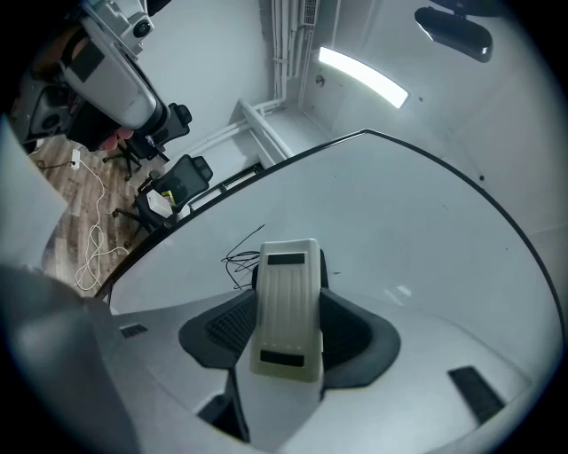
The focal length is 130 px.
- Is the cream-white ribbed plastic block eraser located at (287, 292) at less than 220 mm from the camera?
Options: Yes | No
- Yes
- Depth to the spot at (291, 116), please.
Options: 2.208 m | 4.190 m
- 2.208 m
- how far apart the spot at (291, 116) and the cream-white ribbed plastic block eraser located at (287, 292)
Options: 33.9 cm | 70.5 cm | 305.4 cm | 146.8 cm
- 305.4 cm
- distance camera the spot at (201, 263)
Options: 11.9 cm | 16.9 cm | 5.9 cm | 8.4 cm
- 16.9 cm
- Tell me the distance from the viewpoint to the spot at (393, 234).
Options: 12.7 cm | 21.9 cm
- 12.7 cm
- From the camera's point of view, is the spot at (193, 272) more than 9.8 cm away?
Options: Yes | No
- Yes
